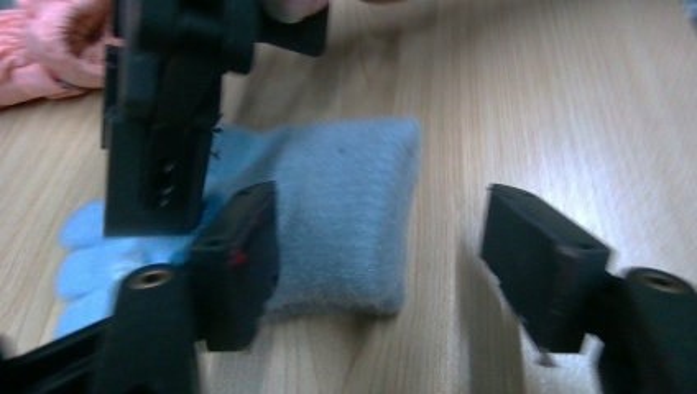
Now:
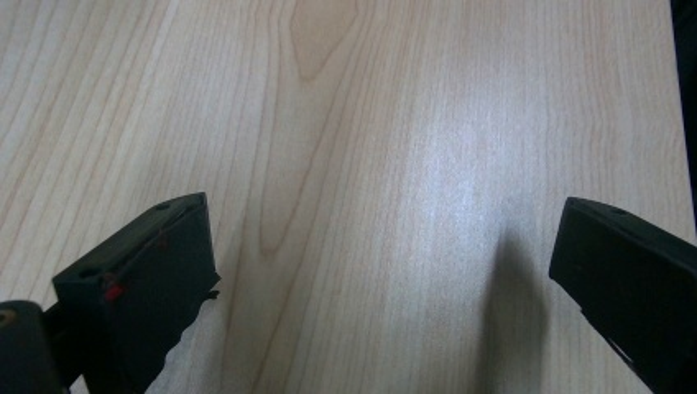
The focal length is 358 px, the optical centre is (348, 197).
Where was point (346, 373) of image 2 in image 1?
out of view
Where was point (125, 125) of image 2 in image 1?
out of view
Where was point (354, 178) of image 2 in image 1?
out of view
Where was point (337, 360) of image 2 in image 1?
out of view
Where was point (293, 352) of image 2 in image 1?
out of view
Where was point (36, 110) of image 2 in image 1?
out of view
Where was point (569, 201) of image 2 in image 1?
on the gripper
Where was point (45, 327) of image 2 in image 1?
on the gripper
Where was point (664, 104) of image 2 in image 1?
out of view
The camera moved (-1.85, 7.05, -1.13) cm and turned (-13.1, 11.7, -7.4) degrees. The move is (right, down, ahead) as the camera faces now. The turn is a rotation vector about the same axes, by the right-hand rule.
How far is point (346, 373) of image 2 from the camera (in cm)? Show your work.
Same point in image 1: out of view, so can't triangulate
Estimated depth ≈ 9.4 cm
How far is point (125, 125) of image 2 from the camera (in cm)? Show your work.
Same point in image 1: out of view, so can't triangulate
Estimated depth ≈ 11.4 cm
